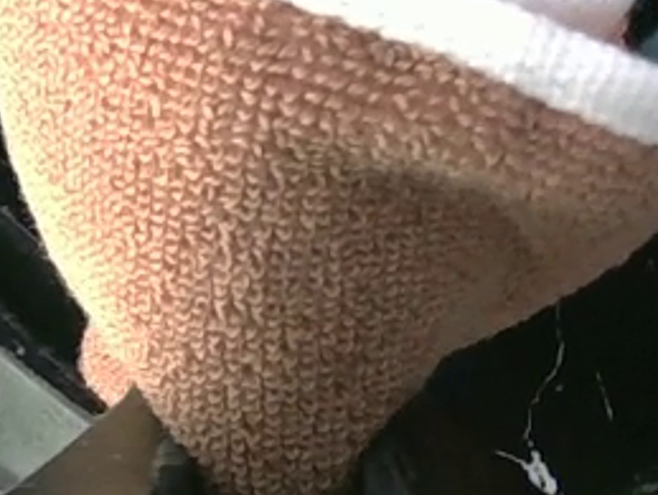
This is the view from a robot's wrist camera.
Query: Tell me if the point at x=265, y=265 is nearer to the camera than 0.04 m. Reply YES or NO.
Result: NO
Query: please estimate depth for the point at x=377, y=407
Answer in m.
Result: 0.098 m
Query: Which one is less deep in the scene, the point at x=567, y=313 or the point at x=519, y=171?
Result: the point at x=519, y=171
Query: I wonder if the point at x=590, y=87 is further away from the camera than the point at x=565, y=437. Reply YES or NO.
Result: NO
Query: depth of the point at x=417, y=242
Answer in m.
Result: 0.087 m
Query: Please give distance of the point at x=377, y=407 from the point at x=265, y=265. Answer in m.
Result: 0.021 m
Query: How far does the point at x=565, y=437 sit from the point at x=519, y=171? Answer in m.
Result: 0.066 m
